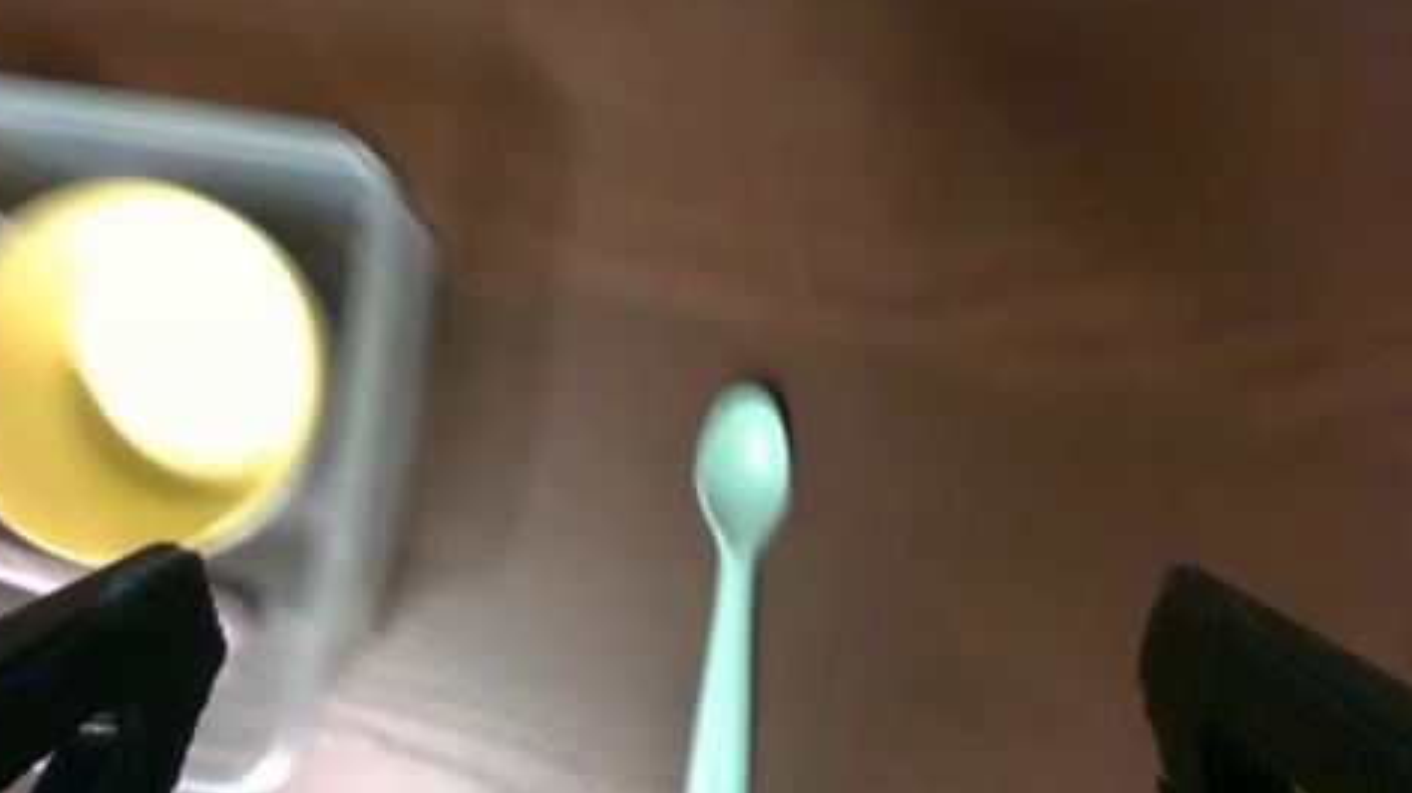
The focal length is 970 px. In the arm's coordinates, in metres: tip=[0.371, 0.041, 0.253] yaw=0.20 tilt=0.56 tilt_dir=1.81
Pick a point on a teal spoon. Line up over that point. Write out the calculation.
Teal spoon: pixel (743, 474)
Where the gripper would land: (687, 470)
Gap right in the image ≈ 0.019 m
Gap up in the image ≈ 0.000 m
Image right, in the arm's axes = (cos(yaw), sin(yaw)) = (cos(0.20), sin(0.20)) = (0.980, 0.199)
Image up, in the arm's axes = (-sin(yaw), cos(yaw)) = (-0.199, 0.980)
Move = gap right × image right + gap up × image up = 0.019 × (0.980, 0.199) + 0.000 × (-0.199, 0.980) = (0.019, 0.004) m
New position = tip + move = (0.371, 0.041) + (0.019, 0.004) = (0.390, 0.045) m
Length of the move = √(0.019² + 0.004²) = 0.019 m
Lined up before moving (within 0.02 m)? 0.019 < 0.02, so yes
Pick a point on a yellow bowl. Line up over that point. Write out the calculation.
Yellow bowl: pixel (97, 480)
Where the gripper would land: (687, 470)
Gap right in the image ≈ -0.199 m
Gap up in the image ≈ -0.002 m
Image right, in the arm's axes = (cos(yaw), sin(yaw)) = (cos(0.20), sin(0.20)) = (0.980, 0.199)
Image up, in the arm's axes = (-sin(yaw), cos(yaw)) = (-0.199, 0.980)
Move = gap right × image right + gap up × image up = -0.199 × (0.980, 0.199) + (-0.002) × (-0.199, 0.980) = (-0.195, -0.042) m
New position = tip + move = (0.371, 0.041) + (-0.195, -0.042) = (0.176, -0.001) m
Length of the move = √((-0.195)² + (-0.042)²) = 0.199 m
Lined up before moving (within 0.02 m)? 0.199 ≥ 0.02, so no
